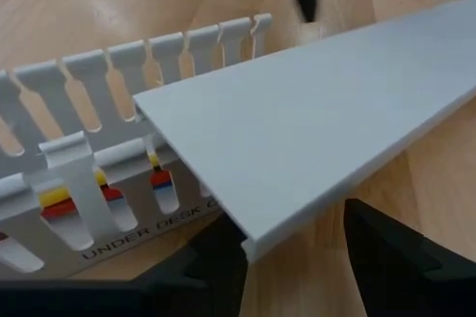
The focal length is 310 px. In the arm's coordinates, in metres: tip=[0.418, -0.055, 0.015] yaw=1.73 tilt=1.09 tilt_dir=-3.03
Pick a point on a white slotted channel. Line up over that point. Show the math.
White slotted channel: pixel (99, 83)
Where the gripper would land: (288, 237)
Error right in the image ≈ -0.075 m
Error up in the image ≈ 0.043 m
Image right, in the arm's axes = (cos(yaw), sin(yaw)) = (cos(1.73), sin(1.73)) = (-0.159, 0.987)
Image up, in the arm's axes = (-sin(yaw), cos(yaw)) = (-0.987, -0.159)
Move = error right × image right + error up × image up = -0.075 × (-0.159, 0.987) + 0.043 × (-0.987, -0.159) = (-0.031, -0.081) m
New position = tip + move = (0.418, -0.055) + (-0.031, -0.081) = (0.387, -0.136) m
Length of the move = √((-0.031)² + (-0.081)²) = 0.087 m
Lined up before the move (within 0.02 m)? 0.087 ≥ 0.02, so no
